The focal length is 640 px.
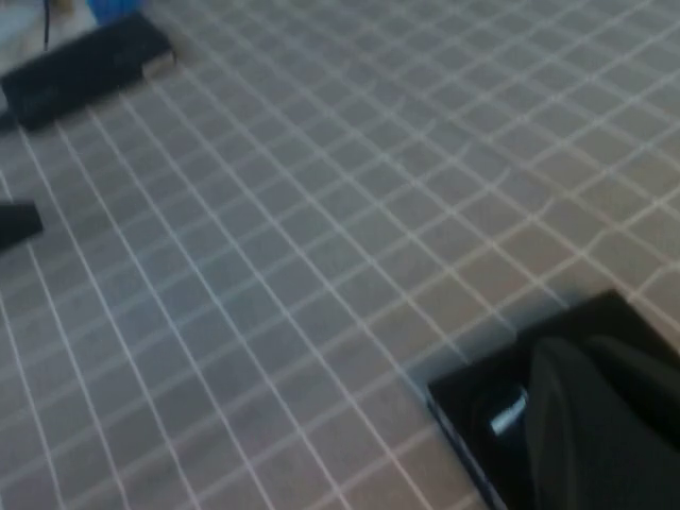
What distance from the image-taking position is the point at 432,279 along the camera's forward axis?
0.476 m

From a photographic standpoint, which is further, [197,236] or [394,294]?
[197,236]

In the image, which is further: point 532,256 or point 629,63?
point 629,63

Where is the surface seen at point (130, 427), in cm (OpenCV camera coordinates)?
(-14.1, 11.6, 45.3)

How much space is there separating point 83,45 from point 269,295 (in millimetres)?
424

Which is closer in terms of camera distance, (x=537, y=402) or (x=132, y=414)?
(x=537, y=402)

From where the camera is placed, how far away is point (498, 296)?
454 mm

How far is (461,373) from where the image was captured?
0.396 m

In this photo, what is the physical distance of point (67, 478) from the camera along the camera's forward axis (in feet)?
1.438

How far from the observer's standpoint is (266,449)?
0.420 meters

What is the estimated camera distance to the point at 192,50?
76.5 centimetres

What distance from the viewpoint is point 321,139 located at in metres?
0.615

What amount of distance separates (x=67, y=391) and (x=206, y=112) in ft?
1.083

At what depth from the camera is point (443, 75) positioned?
2.091ft

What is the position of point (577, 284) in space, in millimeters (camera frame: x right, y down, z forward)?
(171, 15, 447)

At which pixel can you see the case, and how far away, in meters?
[473, 408], 0.380 meters

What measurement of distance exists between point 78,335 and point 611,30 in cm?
56.3

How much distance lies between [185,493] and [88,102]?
1.552 ft
